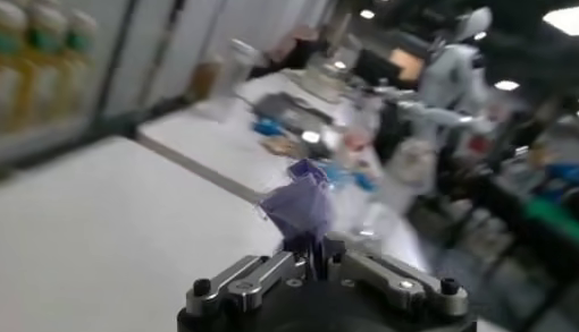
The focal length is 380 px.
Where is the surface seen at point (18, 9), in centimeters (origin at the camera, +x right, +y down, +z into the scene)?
(-37.7, -21.8, 51.1)

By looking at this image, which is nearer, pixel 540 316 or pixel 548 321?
pixel 540 316

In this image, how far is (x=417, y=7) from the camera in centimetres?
587.1

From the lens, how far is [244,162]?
0.762 m

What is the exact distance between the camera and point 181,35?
7.991ft

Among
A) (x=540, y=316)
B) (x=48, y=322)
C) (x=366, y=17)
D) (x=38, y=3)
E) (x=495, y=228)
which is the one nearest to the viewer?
(x=48, y=322)

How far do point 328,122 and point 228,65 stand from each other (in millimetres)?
759

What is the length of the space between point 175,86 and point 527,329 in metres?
2.747

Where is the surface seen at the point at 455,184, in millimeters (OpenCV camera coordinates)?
(1597, 172, 3586)

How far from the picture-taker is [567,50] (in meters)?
5.576

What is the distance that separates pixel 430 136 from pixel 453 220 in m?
2.149

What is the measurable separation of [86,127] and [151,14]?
1501 millimetres

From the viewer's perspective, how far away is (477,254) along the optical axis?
3.544 metres

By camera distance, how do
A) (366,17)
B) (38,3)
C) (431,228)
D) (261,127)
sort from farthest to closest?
(366,17) → (431,228) → (261,127) → (38,3)

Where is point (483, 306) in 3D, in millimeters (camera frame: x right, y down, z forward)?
(1358, 985, 2632)

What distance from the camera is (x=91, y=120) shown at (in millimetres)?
744

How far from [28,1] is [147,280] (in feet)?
1.561

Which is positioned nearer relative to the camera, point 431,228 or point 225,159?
point 225,159

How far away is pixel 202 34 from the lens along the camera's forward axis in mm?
2776

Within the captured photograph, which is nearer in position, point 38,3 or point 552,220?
point 38,3

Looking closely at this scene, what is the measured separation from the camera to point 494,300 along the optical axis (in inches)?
110.33

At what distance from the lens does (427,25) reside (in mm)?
5893

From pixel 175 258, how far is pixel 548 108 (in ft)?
22.934
